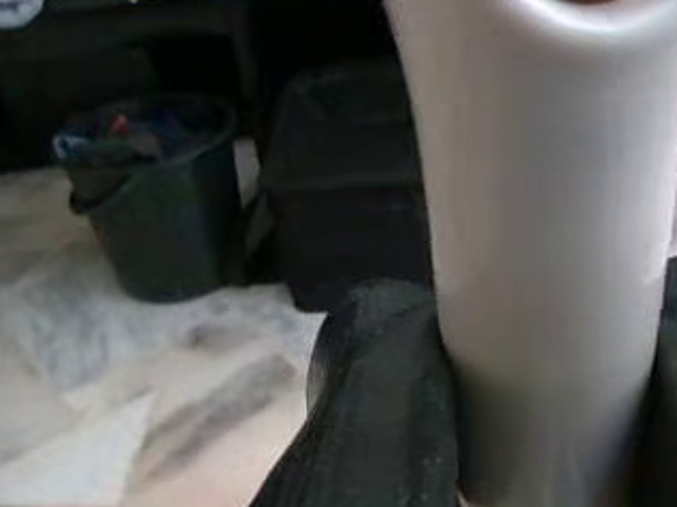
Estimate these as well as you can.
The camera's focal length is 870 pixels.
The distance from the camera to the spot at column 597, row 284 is 6.8 cm.
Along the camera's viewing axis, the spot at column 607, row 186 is 6.3 cm out.
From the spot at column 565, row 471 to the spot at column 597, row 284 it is 2.1 cm.
